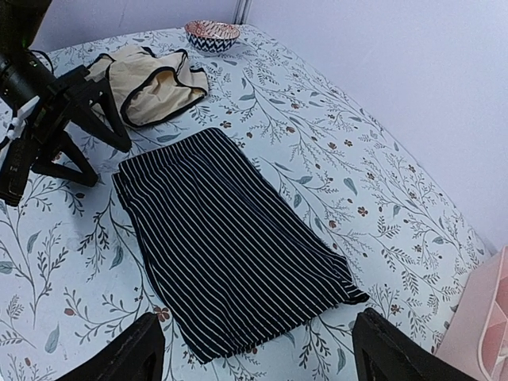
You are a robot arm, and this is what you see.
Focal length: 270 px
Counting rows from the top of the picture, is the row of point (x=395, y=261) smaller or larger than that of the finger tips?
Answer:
smaller
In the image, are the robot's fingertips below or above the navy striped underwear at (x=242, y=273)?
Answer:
below
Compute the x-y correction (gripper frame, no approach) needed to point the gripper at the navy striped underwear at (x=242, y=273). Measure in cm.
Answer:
1.3 to the left, then 9.8 down
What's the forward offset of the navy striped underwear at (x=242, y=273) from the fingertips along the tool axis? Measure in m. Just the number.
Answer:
0.135
